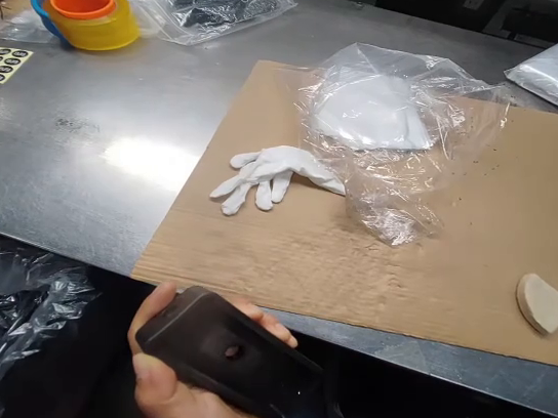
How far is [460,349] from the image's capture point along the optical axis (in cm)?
30.6

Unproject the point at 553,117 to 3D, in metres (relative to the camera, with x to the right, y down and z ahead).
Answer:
(0.408, -0.180, 0.463)

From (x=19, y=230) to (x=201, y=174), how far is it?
0.198 meters

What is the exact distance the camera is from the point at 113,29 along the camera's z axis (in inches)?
18.33

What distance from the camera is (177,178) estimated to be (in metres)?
0.378

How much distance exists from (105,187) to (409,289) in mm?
357

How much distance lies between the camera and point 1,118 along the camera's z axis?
411 mm

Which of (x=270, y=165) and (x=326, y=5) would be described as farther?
(x=326, y=5)

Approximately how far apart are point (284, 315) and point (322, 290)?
48 mm

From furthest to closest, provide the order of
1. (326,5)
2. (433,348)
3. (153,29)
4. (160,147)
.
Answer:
(326,5) → (153,29) → (160,147) → (433,348)

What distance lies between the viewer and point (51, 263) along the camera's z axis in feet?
1.232

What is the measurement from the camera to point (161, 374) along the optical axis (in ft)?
0.500

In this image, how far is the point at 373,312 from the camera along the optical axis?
0.314 metres

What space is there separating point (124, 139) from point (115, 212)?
12.7cm

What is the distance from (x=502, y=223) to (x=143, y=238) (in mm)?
404

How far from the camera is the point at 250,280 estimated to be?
0.325 m

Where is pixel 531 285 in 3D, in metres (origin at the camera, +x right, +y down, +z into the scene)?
(0.259, 0.104, 0.324)

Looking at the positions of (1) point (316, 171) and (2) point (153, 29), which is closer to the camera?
(1) point (316, 171)

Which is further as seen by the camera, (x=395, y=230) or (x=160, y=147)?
(x=160, y=147)

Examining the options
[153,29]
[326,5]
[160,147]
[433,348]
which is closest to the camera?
[433,348]

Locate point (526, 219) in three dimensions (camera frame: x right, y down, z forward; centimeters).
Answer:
(29.6, 1.7, 37.7)

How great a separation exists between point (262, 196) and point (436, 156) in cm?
23.5

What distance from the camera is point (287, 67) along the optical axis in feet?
1.530
